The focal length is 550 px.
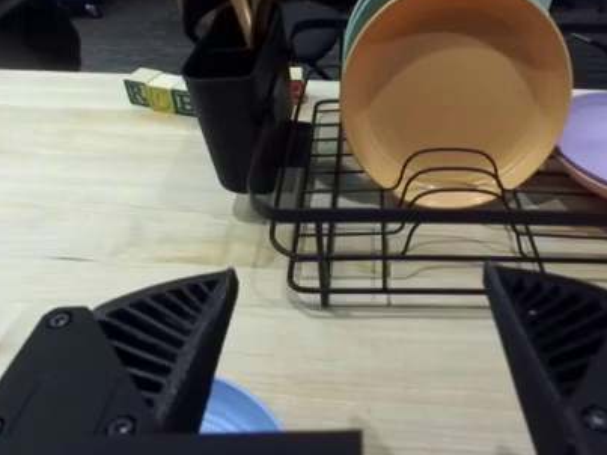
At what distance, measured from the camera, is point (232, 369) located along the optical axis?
1.140 ft

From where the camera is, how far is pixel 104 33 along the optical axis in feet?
10.128

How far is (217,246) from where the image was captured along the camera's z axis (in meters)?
0.436

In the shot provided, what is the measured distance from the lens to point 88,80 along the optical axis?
0.680m

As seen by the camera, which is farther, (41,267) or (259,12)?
(259,12)

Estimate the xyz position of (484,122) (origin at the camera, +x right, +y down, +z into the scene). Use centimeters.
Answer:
(14.4, -8.4, 42.8)

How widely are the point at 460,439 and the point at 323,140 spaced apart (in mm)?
320

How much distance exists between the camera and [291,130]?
485 millimetres

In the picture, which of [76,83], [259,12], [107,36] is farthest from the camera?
[107,36]

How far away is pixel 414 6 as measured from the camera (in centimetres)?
39.4

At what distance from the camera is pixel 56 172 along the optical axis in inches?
20.73

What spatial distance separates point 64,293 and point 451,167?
0.303 m

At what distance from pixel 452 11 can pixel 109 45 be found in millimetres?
2896

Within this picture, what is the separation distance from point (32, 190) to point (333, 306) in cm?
30.0

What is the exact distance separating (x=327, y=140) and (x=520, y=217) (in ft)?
0.881

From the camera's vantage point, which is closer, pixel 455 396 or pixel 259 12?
pixel 455 396

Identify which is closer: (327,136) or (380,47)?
(380,47)

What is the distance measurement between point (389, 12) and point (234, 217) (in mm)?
201

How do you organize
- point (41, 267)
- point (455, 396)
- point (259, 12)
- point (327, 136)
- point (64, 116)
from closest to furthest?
point (455, 396) < point (41, 267) < point (259, 12) < point (327, 136) < point (64, 116)

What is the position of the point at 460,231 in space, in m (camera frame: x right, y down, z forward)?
(0.125, 0.003, 0.431)

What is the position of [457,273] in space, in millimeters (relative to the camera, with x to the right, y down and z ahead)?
(113, 34, 396)

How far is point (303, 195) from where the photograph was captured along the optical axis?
0.465m

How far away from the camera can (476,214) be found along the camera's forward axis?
0.992 ft
